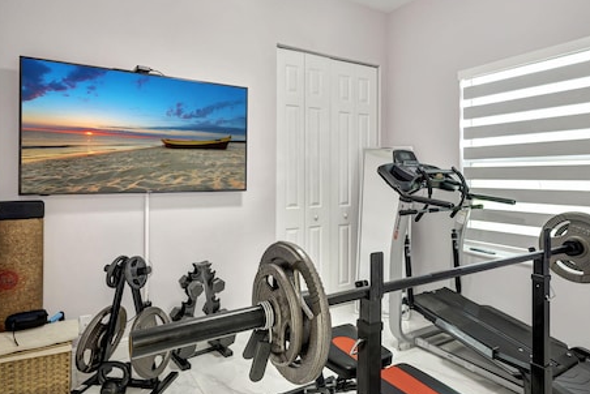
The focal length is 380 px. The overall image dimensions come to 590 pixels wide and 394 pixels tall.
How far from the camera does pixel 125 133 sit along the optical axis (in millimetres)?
2938

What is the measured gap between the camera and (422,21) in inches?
150

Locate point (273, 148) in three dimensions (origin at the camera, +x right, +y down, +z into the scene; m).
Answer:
(-0.20, -0.47, 3.64)

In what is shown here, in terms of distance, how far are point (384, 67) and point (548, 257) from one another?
3.18 meters

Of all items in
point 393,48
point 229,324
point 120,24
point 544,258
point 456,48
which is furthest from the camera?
point 393,48

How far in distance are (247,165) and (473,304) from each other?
7.23 ft

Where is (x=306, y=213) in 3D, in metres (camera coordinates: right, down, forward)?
(0.12, 0.16, 3.88)

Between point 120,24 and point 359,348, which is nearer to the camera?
point 359,348

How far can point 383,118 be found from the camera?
4.30 m

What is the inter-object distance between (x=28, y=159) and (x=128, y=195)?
668mm

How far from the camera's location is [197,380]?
2.65 m

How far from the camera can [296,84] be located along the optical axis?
3756 millimetres

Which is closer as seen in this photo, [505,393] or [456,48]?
[505,393]

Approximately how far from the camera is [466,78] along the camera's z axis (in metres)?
3.38

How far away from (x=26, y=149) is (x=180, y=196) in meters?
1.07

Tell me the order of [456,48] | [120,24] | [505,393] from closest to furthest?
[505,393] → [120,24] → [456,48]

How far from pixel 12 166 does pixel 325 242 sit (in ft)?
8.74

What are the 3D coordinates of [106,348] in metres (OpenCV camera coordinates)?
(-1.15, 0.93, 2.49)

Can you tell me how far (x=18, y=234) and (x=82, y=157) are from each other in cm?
62

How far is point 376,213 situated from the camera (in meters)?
3.85

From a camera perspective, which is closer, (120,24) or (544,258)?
(544,258)

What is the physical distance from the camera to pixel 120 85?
9.47 ft

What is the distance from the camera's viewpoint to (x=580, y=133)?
2653 millimetres
